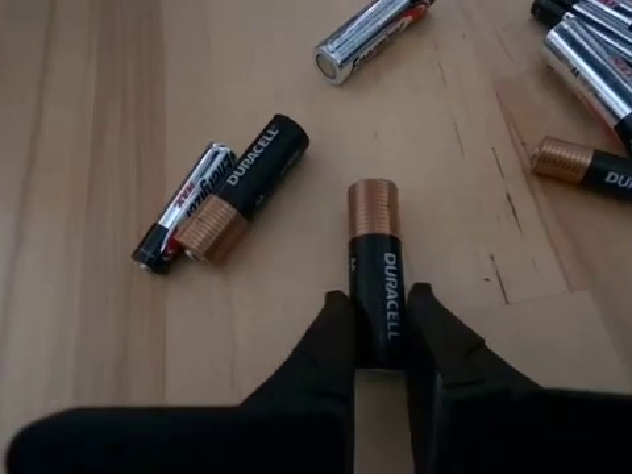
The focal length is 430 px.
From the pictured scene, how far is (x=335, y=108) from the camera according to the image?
141mm

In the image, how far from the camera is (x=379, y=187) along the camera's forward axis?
11.4 cm

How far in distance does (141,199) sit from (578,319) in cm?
13.0

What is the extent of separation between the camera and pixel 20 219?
5.50 inches

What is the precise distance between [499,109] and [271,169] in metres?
0.07

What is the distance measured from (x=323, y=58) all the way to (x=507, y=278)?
0.291ft

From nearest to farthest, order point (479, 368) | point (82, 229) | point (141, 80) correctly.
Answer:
point (479, 368) < point (82, 229) < point (141, 80)

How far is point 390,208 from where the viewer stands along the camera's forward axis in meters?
0.11

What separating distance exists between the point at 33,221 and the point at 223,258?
0.225 feet

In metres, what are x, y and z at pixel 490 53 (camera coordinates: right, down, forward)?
(0.058, -0.061, 0.141)

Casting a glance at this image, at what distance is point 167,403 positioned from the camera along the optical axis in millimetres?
112

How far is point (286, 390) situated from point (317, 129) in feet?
0.32

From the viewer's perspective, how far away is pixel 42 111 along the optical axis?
157 mm

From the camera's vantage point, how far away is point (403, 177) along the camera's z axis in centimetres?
12.8

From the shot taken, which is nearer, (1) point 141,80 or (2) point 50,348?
(2) point 50,348

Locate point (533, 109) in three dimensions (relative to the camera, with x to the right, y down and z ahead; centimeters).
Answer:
(6.8, -3.9, 13.1)

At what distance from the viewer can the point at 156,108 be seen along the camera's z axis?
0.15 meters

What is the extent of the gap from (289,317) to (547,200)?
0.08 m

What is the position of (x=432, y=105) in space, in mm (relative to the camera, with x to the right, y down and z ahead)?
(37, -42, 136)

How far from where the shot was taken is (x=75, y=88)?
0.16m

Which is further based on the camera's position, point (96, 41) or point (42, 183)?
point (96, 41)

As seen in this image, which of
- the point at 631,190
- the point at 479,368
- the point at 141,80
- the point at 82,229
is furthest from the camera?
the point at 141,80

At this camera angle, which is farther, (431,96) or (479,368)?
(431,96)
